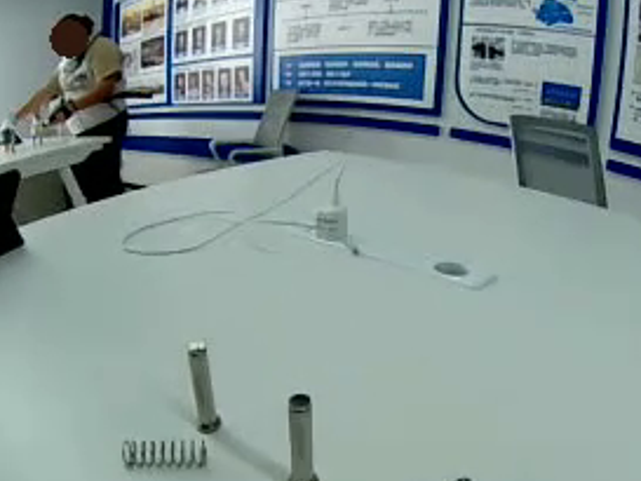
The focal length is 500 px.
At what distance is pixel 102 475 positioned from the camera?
24.6 cm

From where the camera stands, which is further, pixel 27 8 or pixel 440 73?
pixel 27 8

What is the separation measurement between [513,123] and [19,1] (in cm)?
447.8

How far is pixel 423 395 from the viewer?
32.1 centimetres

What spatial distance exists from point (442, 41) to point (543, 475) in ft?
7.694

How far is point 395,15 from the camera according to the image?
2.371 m

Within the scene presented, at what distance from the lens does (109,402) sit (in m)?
0.314

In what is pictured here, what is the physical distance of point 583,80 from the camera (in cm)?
185.1

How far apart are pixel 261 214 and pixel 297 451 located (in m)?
0.551

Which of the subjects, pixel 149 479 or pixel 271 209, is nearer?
pixel 149 479

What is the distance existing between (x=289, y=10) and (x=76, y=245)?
8.457ft

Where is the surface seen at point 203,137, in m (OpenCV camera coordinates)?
(-0.889, -0.805, 3.643)

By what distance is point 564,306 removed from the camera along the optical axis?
463mm

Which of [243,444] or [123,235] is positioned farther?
[123,235]

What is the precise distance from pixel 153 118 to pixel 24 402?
408.8 cm

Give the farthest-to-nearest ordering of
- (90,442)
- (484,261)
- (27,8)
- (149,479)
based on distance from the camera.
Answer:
(27,8) > (484,261) > (90,442) > (149,479)

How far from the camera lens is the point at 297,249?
1.971ft

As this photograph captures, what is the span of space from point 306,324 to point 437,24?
2.227 meters

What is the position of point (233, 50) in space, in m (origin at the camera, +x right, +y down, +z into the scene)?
(-0.609, -1.325, 3.201)

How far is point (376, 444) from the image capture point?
0.899 feet

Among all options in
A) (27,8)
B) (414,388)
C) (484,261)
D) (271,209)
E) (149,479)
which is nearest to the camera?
(149,479)

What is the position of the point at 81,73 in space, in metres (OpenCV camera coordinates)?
(-1.286, -0.952, 2.351)

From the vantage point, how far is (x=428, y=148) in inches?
97.01
